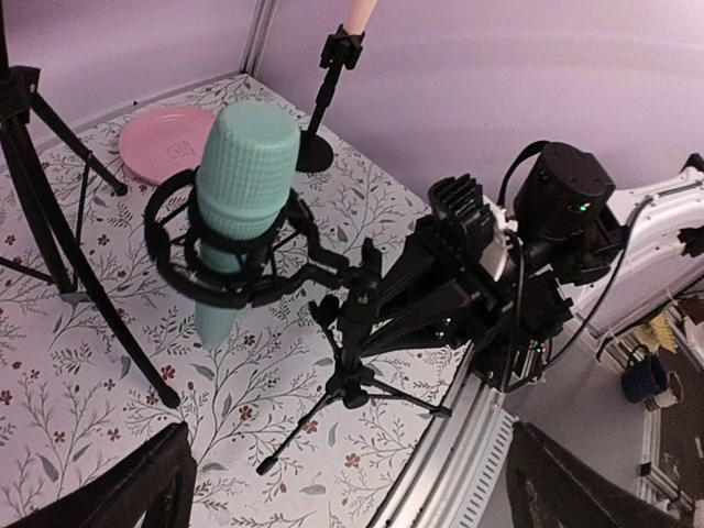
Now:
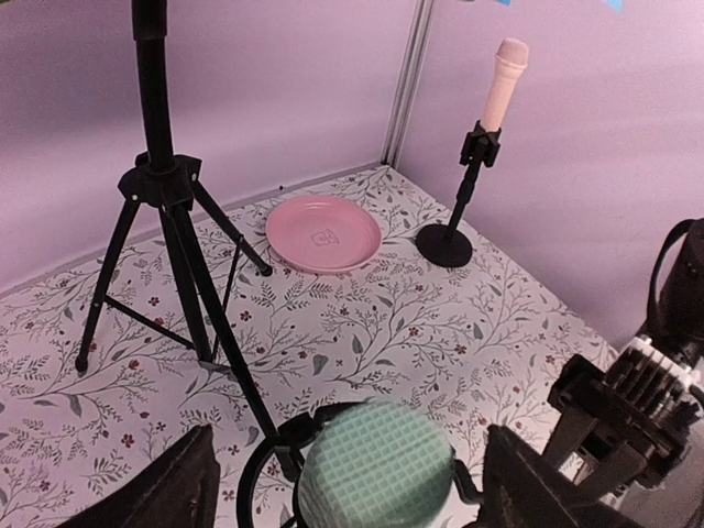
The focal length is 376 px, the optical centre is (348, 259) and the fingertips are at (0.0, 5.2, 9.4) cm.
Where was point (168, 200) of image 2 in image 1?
[4, 114]
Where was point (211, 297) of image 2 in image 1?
[62, 226]
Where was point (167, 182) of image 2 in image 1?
[3, 95]
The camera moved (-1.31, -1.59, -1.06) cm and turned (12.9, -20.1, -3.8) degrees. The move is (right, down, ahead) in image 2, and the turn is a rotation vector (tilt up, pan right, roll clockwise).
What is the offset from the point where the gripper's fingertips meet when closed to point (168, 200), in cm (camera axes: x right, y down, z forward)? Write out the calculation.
In image 1: (4, 114)
Lens distortion: too large to triangulate
Depth: about 23.8 cm
Right of the camera: about -12.5 cm
Down from the camera: about -4.1 cm
From the fingertips = (right, down, depth) - fingertips = (-12.5, -4.1, 23.8) - (0.0, 5.2, 9.4) = (-12.5, -9.3, 14.4) cm
Between the fingers? no
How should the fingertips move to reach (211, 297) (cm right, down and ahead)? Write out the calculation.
In image 1: (62, 226)
Lens distortion: too large to triangulate
Depth: about 27.5 cm
Right of the camera: about -10.5 cm
Down from the camera: about 2.9 cm
From the fingertips = (right, down, depth) - fingertips = (-10.5, 2.9, 27.5) - (0.0, 5.2, 9.4) = (-10.5, -2.3, 18.1) cm
Between the fingers? no
